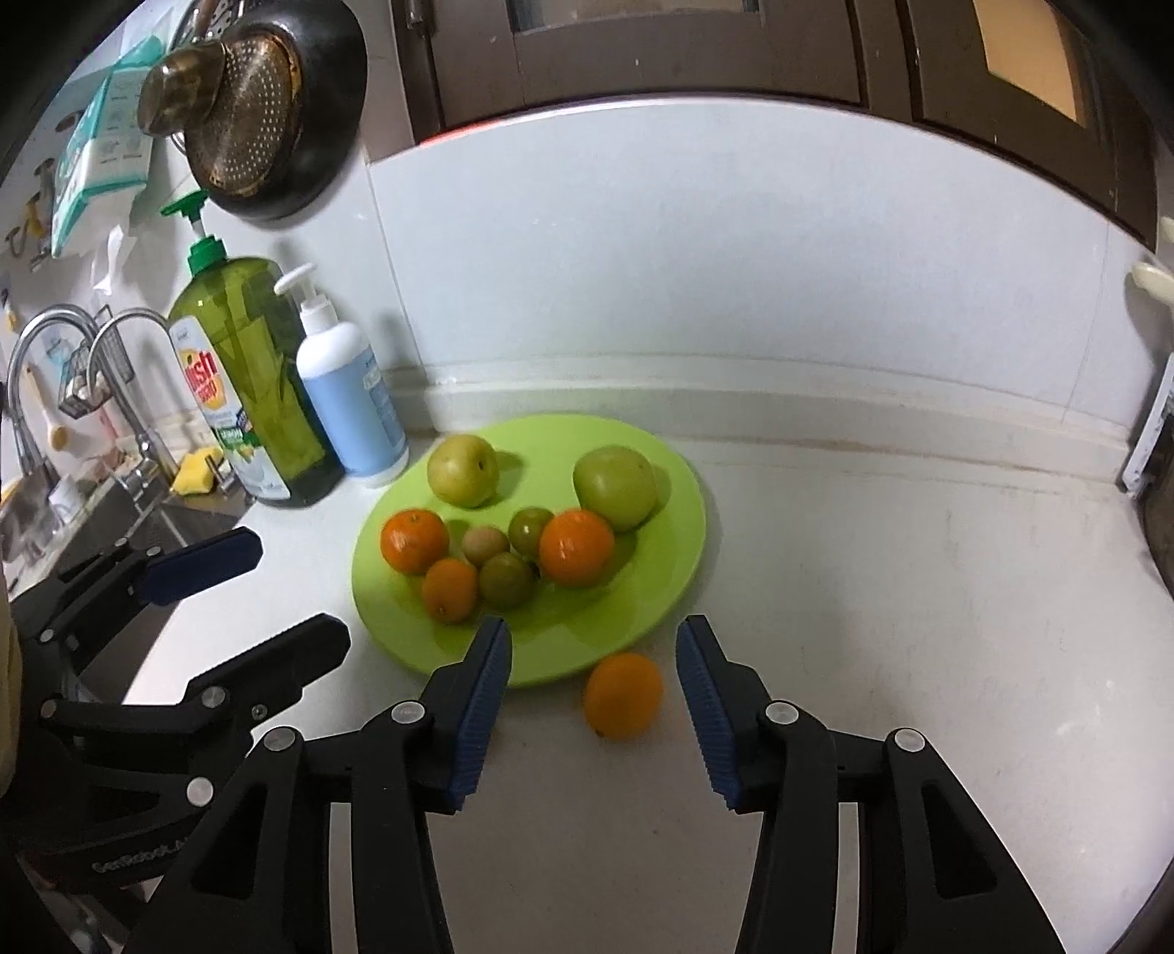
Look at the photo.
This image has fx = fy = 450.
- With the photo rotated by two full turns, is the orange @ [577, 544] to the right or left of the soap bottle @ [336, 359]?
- Right.
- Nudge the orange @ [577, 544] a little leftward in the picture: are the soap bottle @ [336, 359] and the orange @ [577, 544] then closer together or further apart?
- Closer together.
